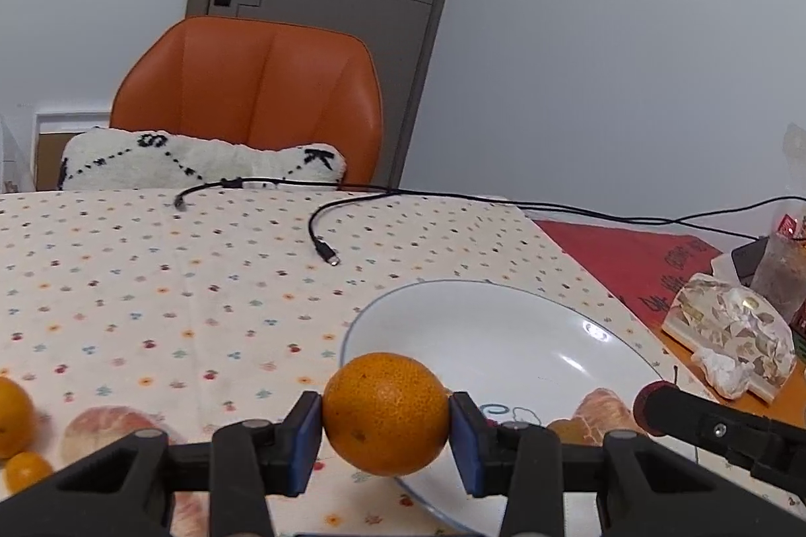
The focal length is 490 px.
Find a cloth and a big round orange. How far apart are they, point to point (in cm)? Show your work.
Cloth: at (101, 159), depth ≈ 65.6 cm
Big round orange: at (383, 404), depth ≈ 13.6 cm
Gap in the image plane ≈ 50.4 cm
Depth gap = 65.6 - 13.6 = 52.0 cm
Straight-line distance = √(gap in the image plane² + depth gap²) = √(50.4² + 52.0²) = 72.4 cm
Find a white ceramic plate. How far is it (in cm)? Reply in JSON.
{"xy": [526, 356], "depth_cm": 31.7}
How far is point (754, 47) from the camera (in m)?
0.642
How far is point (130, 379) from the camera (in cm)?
23.8
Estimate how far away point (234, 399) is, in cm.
24.7
